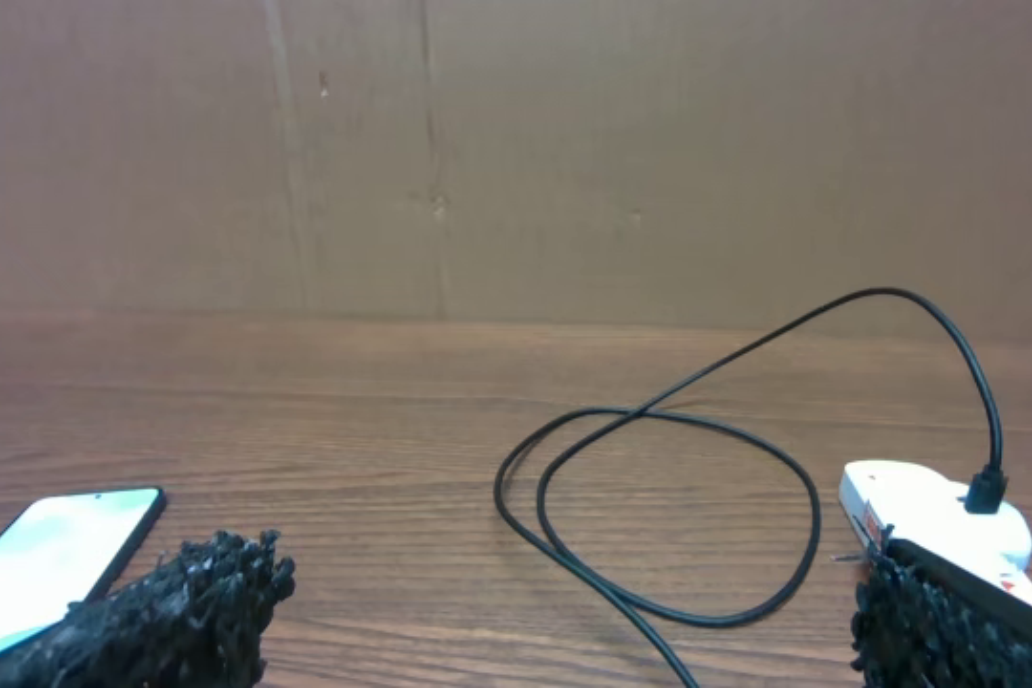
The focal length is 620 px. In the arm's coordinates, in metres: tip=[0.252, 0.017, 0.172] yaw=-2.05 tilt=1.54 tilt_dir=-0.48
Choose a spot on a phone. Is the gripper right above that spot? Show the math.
Phone: pixel (50, 564)
Spot straight below the gripper: below the picture
Error right in the picture ~ -0.274 m
Error up in the picture ~ 0.167 m
Picture right, in the arm's axes = (cos(yaw), sin(yaw)) = (cos(-2.05), sin(-2.05)) = (-0.461, -0.887)
Picture up, in the arm's axes = (-sin(yaw), cos(yaw)) = (0.887, -0.461)
Move = error right * picture right + error up * picture up = -0.274 * (-0.461, -0.887) + 0.167 * (0.887, -0.461) = (0.274, 0.166) m
Target = tip + move = (0.252, 0.017) + (0.274, 0.166) = (0.526, 0.183) m
Length of the move = sqrt(0.274**2 + 0.166**2) = 0.320 m
Lined up (within 0.02 m)? 0.320 >= 0.02, so no
